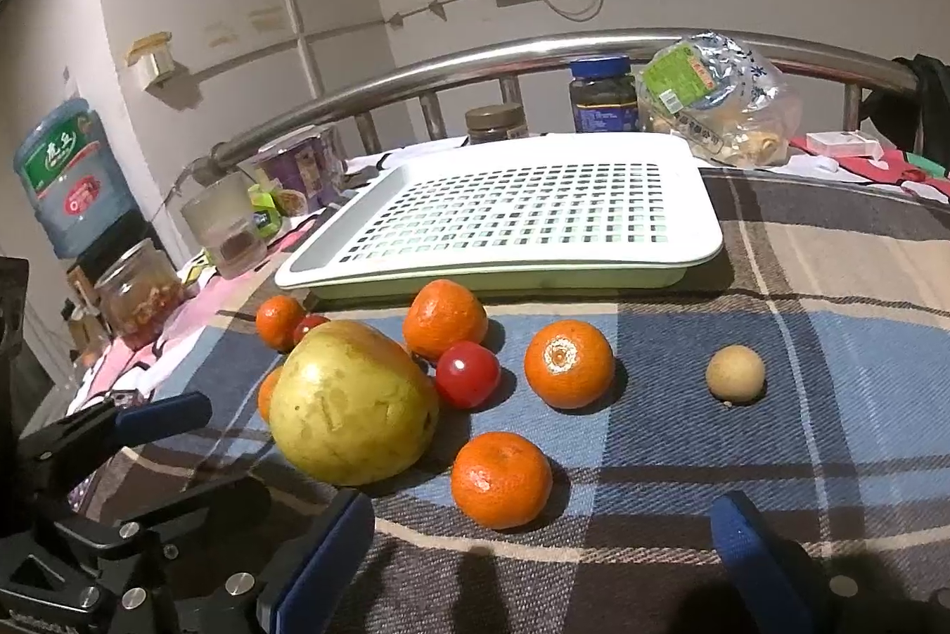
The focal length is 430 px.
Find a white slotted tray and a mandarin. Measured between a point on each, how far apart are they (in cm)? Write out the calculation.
White slotted tray: at (556, 212), depth ≈ 32.4 cm
Mandarin: at (501, 478), depth ≈ 14.4 cm
Gap in the image plane ≈ 16.4 cm
Depth gap = 32.4 - 14.4 = 18.0 cm
Distance = √(gap in the image plane² + depth gap²) = √(16.4² + 18.0²) = 24.4 cm
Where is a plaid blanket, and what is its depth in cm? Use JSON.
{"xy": [825, 278], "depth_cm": 23.4}
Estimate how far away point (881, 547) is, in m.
0.12
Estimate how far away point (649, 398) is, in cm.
19.3
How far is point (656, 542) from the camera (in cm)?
14.5
